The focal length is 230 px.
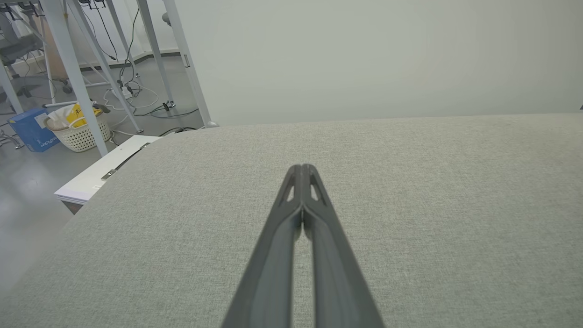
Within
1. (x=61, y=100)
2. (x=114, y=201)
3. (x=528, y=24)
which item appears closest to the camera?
(x=114, y=201)

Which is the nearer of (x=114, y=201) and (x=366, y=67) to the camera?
(x=114, y=201)

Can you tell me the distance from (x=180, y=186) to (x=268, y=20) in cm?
45.9

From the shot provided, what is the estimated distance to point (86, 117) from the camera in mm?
924

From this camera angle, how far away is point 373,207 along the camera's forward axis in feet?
0.881

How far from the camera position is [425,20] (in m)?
0.518

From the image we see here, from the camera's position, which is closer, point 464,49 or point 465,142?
point 465,142

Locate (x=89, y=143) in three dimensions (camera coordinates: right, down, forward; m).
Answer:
(-1.083, -0.111, 1.190)

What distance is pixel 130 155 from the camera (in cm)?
78.4

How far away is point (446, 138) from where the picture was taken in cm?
36.9

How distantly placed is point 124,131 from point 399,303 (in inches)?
63.62

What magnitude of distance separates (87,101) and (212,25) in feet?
2.363

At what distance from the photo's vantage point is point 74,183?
687mm

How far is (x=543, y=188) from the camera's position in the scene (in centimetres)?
26.8

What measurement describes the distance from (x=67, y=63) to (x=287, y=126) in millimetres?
943

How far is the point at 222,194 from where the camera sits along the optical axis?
31.2 centimetres

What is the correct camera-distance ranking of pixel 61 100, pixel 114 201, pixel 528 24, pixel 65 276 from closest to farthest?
pixel 65 276, pixel 114 201, pixel 528 24, pixel 61 100

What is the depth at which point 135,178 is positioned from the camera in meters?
0.373

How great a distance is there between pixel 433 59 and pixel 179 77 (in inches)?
84.69

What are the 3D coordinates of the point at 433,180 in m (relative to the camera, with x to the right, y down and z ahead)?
(0.186, 0.021, 0.294)

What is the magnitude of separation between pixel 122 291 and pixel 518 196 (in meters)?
0.452

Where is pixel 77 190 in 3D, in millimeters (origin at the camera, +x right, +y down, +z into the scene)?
(-639, 80, 662)

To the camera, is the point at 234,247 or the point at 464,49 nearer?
the point at 234,247
